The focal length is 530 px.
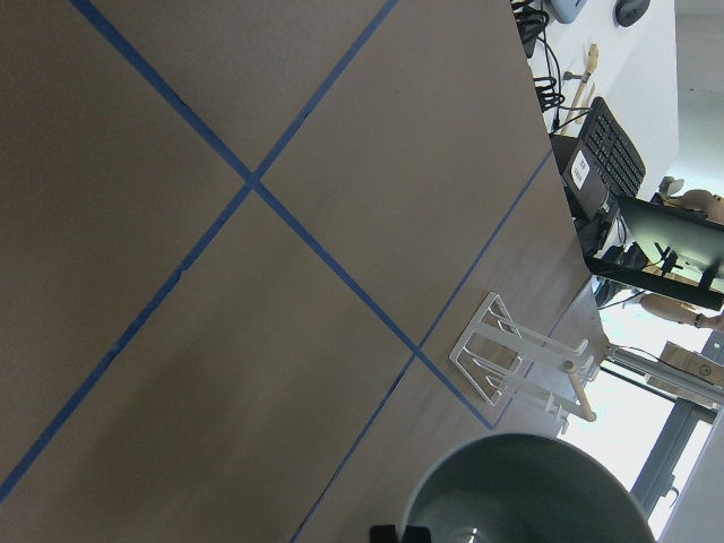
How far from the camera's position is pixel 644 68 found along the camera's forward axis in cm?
124.2

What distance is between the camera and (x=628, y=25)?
1.089m

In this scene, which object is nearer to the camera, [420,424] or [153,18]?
[153,18]

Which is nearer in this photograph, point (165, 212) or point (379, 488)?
point (165, 212)

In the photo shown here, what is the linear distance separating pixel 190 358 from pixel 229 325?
4.7 centimetres

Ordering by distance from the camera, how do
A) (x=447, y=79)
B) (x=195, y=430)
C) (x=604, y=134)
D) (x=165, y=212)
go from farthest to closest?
(x=604, y=134) → (x=447, y=79) → (x=195, y=430) → (x=165, y=212)

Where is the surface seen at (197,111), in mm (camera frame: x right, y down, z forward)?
(-132, -131, 422)

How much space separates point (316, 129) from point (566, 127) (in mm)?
723

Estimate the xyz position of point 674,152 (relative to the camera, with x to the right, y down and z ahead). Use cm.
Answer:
(96.1, -37.7, 161.6)

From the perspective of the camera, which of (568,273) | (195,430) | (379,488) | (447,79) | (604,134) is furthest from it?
(604,134)

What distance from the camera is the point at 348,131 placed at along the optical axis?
1.770 feet

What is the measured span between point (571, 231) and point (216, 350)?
0.755m

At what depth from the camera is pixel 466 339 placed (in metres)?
0.843

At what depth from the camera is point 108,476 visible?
0.475 m

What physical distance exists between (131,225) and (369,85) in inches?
10.79

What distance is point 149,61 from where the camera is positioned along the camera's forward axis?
38.5cm

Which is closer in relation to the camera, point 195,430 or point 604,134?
point 195,430

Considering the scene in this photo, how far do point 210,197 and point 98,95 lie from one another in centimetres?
11.8

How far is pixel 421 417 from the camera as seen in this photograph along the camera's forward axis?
842 mm

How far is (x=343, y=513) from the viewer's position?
2.534 ft

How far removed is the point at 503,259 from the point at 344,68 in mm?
462

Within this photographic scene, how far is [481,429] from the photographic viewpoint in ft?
3.355

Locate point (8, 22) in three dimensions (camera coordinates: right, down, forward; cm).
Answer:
(-21.7, -15.5, 32.0)
